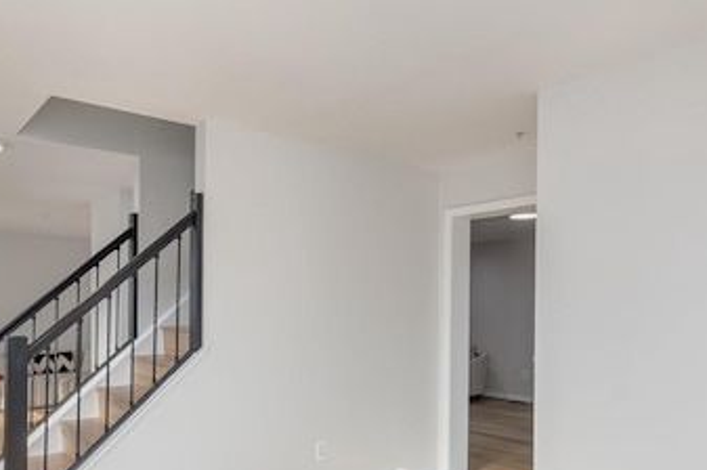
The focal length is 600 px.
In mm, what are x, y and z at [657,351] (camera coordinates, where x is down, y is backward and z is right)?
(500, -2526, 1276)

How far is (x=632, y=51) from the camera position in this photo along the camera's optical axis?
264cm

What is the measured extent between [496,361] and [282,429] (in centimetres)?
619

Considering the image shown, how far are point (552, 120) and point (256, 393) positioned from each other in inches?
86.9

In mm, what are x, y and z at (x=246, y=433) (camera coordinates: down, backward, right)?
(1191, -3455, -641)

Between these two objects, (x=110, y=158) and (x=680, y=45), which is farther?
(x=110, y=158)

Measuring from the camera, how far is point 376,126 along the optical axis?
3620 mm

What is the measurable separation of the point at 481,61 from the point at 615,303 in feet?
3.96

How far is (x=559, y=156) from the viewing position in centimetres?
297

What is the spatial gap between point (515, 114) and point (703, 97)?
3.28ft

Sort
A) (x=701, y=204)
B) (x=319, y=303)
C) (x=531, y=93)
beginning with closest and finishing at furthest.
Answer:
(x=701, y=204) < (x=531, y=93) < (x=319, y=303)

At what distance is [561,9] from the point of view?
7.54 feet

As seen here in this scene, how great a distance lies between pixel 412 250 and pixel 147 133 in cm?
208

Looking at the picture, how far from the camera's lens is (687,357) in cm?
244

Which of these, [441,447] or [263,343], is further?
[441,447]

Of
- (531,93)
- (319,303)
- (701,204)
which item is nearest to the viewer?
(701,204)

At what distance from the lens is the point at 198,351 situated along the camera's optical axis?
3334 mm

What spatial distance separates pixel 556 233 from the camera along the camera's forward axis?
293 cm

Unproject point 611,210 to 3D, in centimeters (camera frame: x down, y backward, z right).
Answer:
(-9, -275, 115)

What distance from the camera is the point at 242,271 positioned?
11.7ft

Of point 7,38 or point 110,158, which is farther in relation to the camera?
point 110,158

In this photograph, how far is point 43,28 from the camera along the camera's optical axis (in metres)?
2.42

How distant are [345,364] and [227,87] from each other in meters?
1.94
